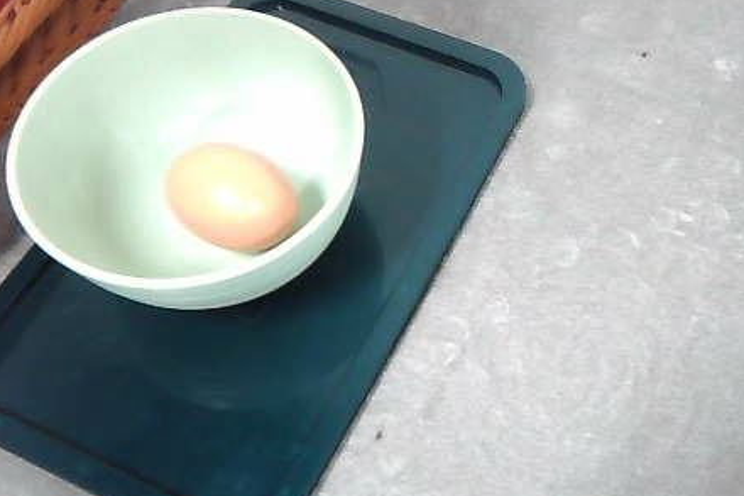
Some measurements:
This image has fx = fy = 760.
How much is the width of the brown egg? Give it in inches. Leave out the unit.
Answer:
2.2
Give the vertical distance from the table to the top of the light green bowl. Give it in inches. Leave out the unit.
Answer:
2.7
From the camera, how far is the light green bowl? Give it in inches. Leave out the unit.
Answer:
12.3
